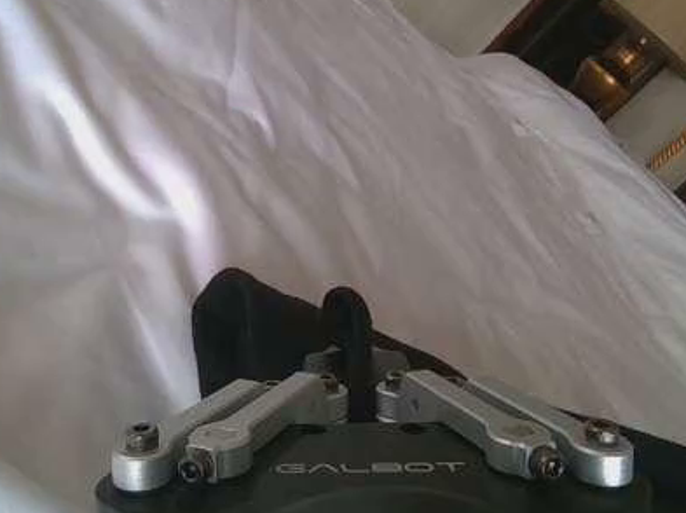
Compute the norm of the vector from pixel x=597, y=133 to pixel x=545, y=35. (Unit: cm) 240.6
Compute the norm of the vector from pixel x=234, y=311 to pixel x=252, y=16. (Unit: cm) 36.7
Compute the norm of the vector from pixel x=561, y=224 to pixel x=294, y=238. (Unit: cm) 65.9
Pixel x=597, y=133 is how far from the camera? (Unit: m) 1.475
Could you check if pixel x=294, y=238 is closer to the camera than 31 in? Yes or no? Yes
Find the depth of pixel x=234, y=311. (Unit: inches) 10.0
